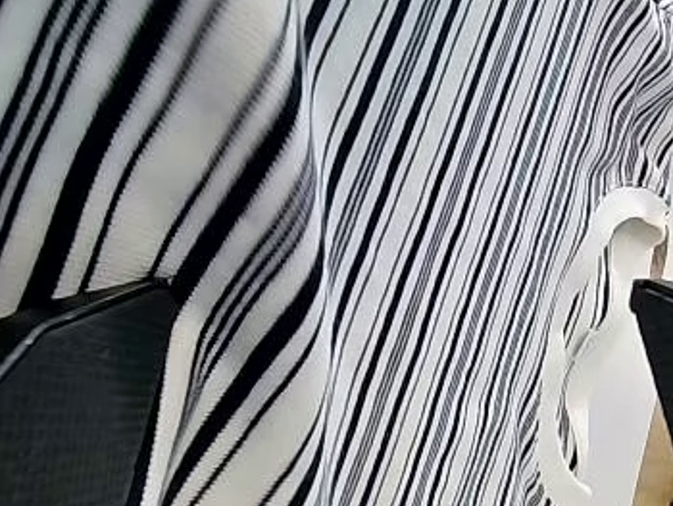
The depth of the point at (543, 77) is 7.1 in.
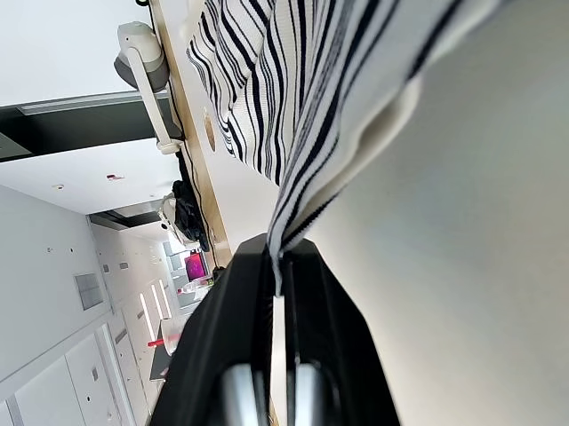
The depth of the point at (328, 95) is 2.8 in.
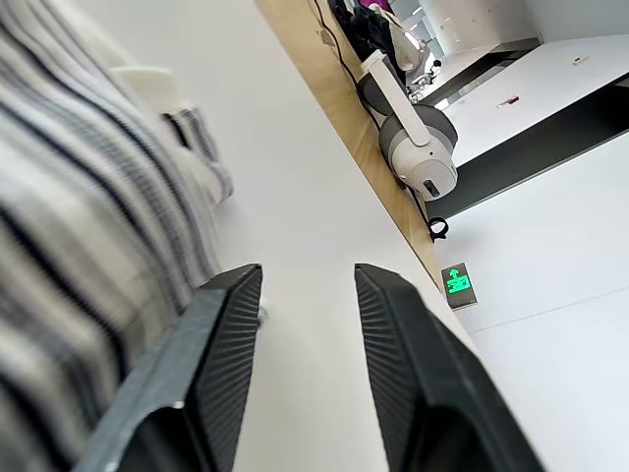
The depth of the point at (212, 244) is 4.9 in.
